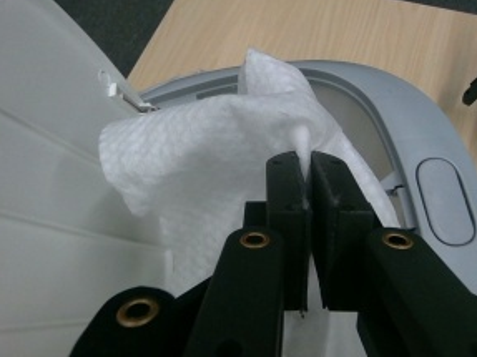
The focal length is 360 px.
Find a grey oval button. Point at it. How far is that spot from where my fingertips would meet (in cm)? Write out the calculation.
Where the fingertips would meet: at (301, 181), depth ~ 11.4 cm
Grey oval button: at (451, 220), depth ~ 16.3 cm
Forward = object depth - fingertip depth = 16.3 - 11.4 = 4.9 cm
Right of the fingertips ~ 7.2 cm
Down from the fingertips ~ 2.1 cm
Straight-line distance = sqrt(forward**2 + right**2 + down**2) = sqrt(4.9**2 + 7.2**2 + 2.1**2) = 9.0 cm
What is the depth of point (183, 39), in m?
0.55
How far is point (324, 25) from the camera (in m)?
0.52
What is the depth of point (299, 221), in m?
0.08
